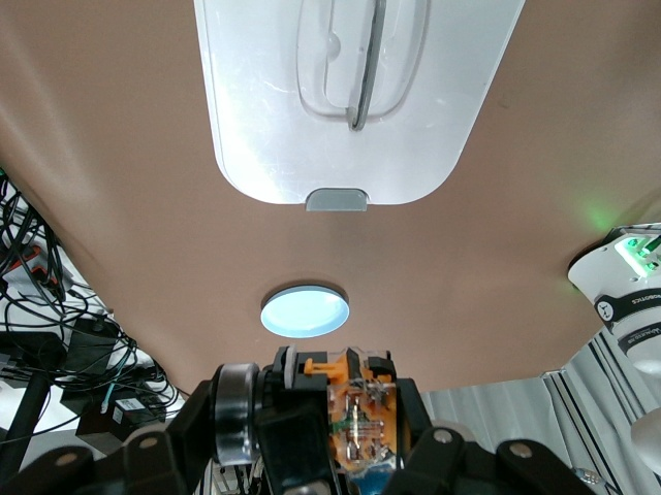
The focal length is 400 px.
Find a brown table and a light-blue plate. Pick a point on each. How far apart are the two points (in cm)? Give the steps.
Brown table: pixel (114, 206), depth ≈ 57.6 cm
Light-blue plate: pixel (305, 310), depth ≈ 82.7 cm
Gap in the image plane ≈ 32.2 cm
Depth gap = 82.7 - 57.6 = 25.1 cm
Total distance = √(gap in the image plane² + depth gap²) = √(32.2² + 25.1²) = 40.8 cm
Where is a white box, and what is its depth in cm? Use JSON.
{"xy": [351, 92], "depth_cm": 33.0}
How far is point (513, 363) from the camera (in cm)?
119.6
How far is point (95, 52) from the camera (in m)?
0.42
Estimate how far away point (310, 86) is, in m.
0.32
